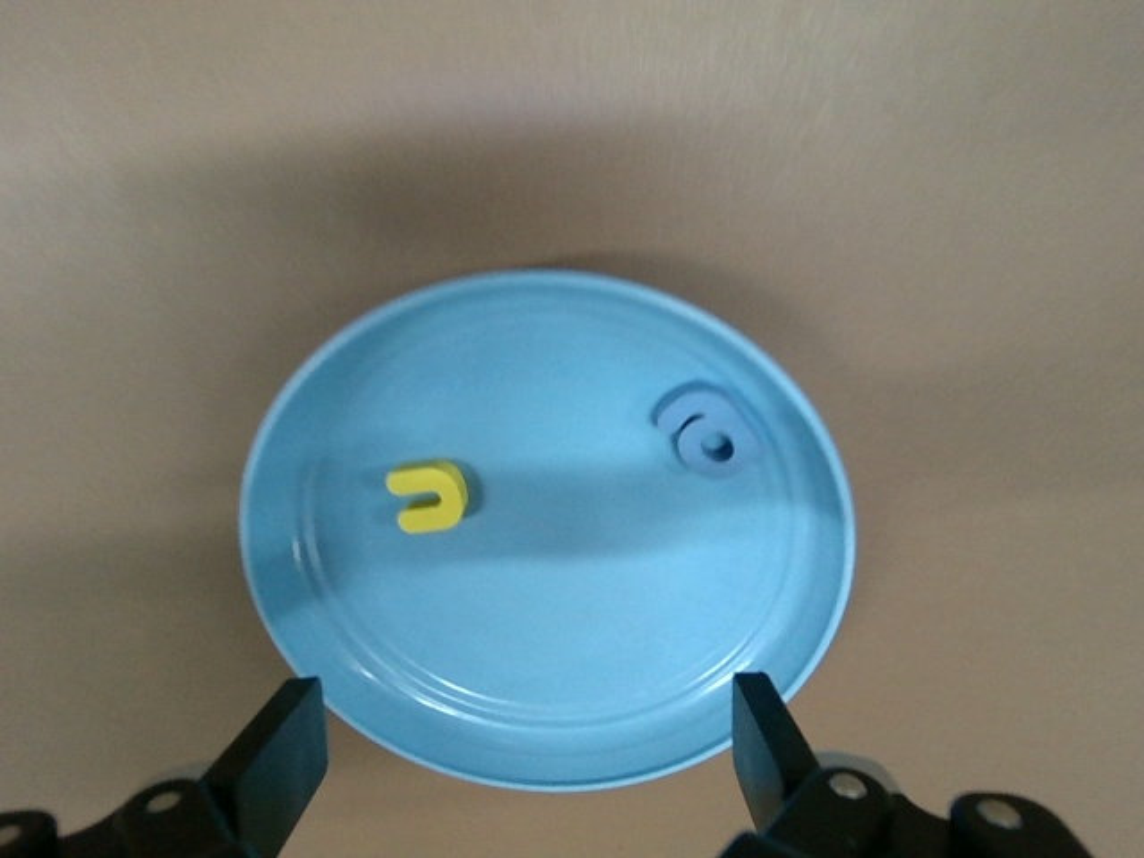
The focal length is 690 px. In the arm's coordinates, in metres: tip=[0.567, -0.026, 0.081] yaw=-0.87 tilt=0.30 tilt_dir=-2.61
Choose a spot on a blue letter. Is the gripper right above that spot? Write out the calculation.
Blue letter: pixel (708, 437)
Where the gripper would land: (553, 509)
Offset right in the image ≈ 0.052 m
Offset up in the image ≈ 0.028 m
Image right, in the arm's axes = (cos(yaw), sin(yaw)) = (cos(-0.87), sin(-0.87)) = (0.645, -0.764)
Image up, in the arm's axes = (-sin(yaw), cos(yaw)) = (0.764, 0.645)
Move = offset right × image right + offset up × image up = 0.052 × (0.645, -0.764) + 0.028 × (0.764, 0.645) = (0.055, -0.022) m
Goal = tip + move = (0.567, -0.026) + (0.055, -0.022) = (0.622, -0.048) m
Distance to move = √(0.055² + (-0.022)²) = 0.059 m
Lined up (within 0.02 m)? 0.059 ≥ 0.02, so no
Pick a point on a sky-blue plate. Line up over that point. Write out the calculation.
Sky-blue plate: pixel (537, 340)
Where the gripper would land: (553, 509)
Offset right in the image ≈ -0.004 m
Offset up in the image ≈ 0.061 m
Image right, in the arm's axes = (cos(yaw), sin(yaw)) = (cos(-0.87), sin(-0.87)) = (0.645, -0.764)
Image up, in the arm's axes = (-sin(yaw), cos(yaw)) = (0.764, 0.645)
Move = offset right × image right + offset up × image up = -0.004 × (0.645, -0.764) + 0.061 × (0.764, 0.645) = (0.044, 0.042) m
Goal = tip + move = (0.567, -0.026) + (0.044, 0.042) = (0.611, 0.016) m
Distance to move = √(0.044² + 0.042²) = 0.061 m
Lined up before the move (within 0.02 m)? 0.061 ≥ 0.02, so no
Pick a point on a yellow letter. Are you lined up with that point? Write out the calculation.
Yellow letter: pixel (458, 497)
Where the gripper would land: (553, 509)
Offset right in the image ≈ -0.031 m
Offset up in the image ≈ 0.008 m
Image right, in the arm's axes = (cos(yaw), sin(yaw)) = (cos(-0.87), sin(-0.87)) = (0.645, -0.764)
Image up, in the arm's axes = (-sin(yaw), cos(yaw)) = (0.764, 0.645)
Move = offset right × image right + offset up × image up = -0.031 × (0.645, -0.764) + 0.008 × (0.764, 0.645) = (-0.014, 0.029) m
Goal = tip + move = (0.567, -0.026) + (-0.014, 0.029) = (0.553, 0.003) m
Distance to move = √((-0.014)² + 0.029²) = 0.032 m
Lined up (within 0.02 m)? 0.032 ≥ 0.02, so no
